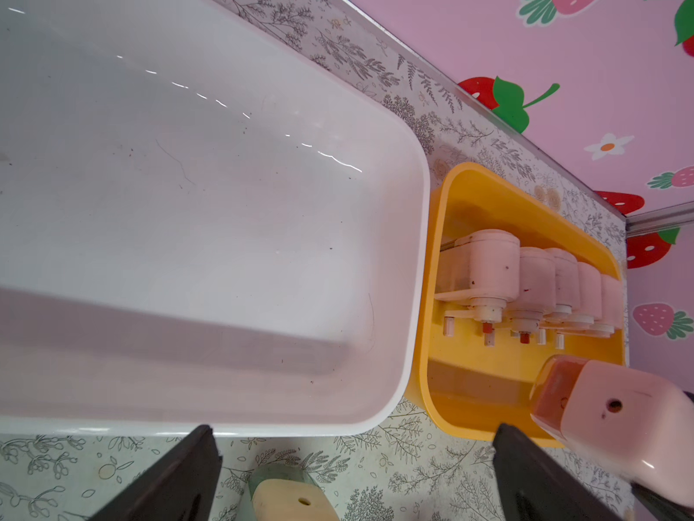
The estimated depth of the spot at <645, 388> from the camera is seventeen centimetres.
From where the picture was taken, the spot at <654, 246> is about sixty-two centimetres away.
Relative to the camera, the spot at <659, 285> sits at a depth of sixty centimetres.
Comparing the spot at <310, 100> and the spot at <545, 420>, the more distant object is the spot at <310, 100>.
